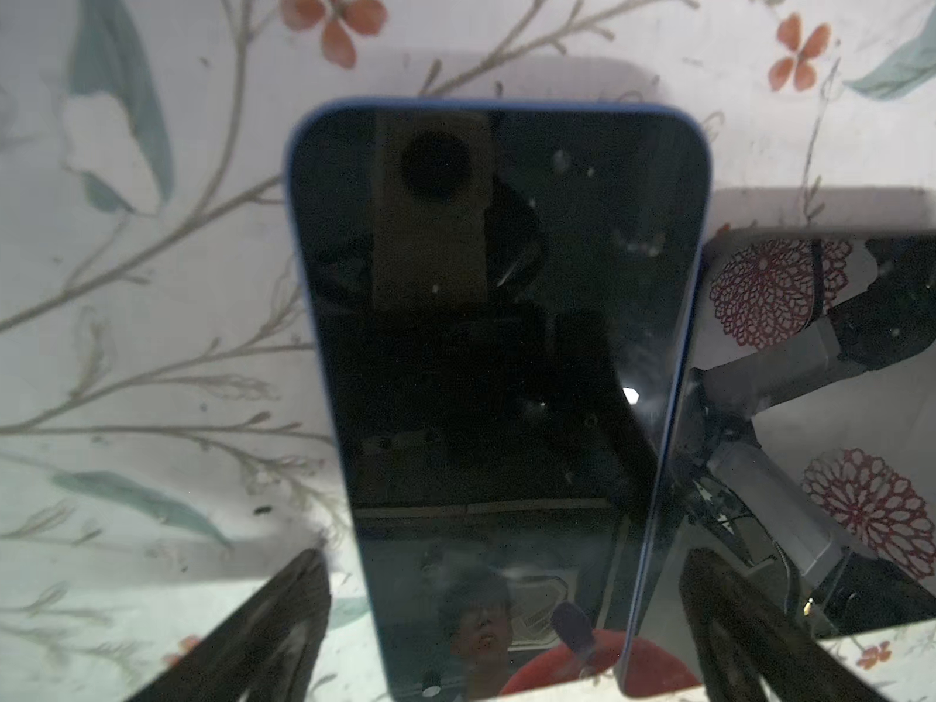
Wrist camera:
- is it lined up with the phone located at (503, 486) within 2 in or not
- Yes
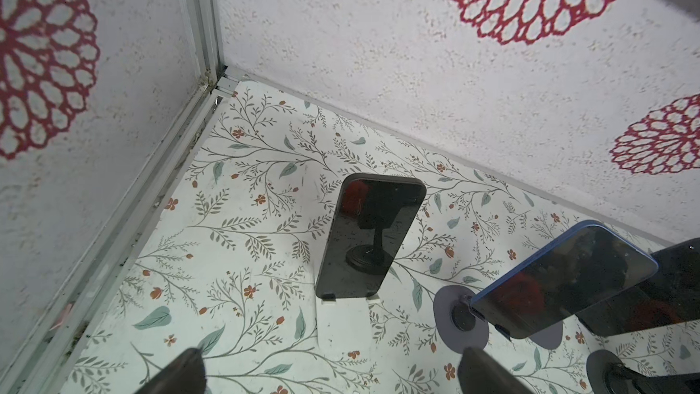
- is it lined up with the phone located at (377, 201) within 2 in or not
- Yes
